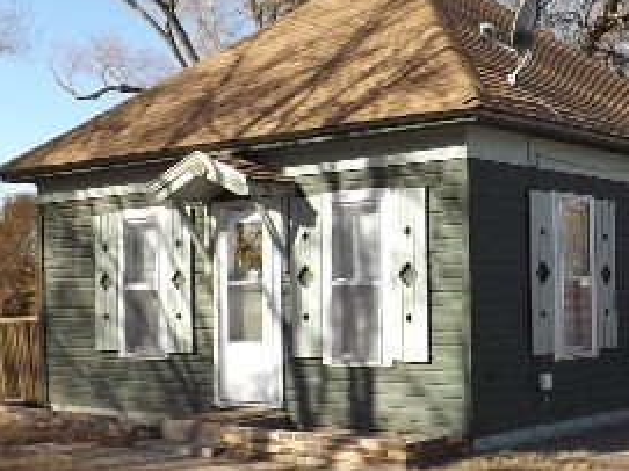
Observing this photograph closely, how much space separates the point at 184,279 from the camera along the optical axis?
1299 cm

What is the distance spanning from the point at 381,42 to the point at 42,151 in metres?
4.68

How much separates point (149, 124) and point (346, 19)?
2640 mm

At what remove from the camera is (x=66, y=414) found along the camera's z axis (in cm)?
1374

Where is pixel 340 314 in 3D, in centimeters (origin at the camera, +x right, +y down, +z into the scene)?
(25, 77, 1136)

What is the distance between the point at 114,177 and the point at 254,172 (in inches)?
114

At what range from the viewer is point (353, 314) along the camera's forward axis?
11275 millimetres

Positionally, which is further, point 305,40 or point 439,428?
point 305,40

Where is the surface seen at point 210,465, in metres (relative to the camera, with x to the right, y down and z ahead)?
(-0.95, 2.09, 10.63)

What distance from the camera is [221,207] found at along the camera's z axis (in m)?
12.6

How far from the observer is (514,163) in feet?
36.2

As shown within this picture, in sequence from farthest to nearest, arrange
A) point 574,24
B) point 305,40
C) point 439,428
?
point 574,24 > point 305,40 > point 439,428

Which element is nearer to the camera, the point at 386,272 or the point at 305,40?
the point at 386,272

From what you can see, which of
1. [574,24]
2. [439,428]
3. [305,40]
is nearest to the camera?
[439,428]

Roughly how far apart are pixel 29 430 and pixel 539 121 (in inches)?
266

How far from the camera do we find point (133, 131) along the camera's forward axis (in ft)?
46.5

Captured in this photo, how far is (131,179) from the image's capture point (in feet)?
45.0

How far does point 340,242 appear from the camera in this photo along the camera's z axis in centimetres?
1141

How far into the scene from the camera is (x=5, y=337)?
15651 millimetres

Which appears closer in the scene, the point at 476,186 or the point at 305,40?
the point at 476,186

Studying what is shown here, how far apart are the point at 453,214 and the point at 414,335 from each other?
119 cm

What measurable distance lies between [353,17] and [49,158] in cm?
403

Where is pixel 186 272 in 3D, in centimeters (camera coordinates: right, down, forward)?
(-138, 42, 1297)
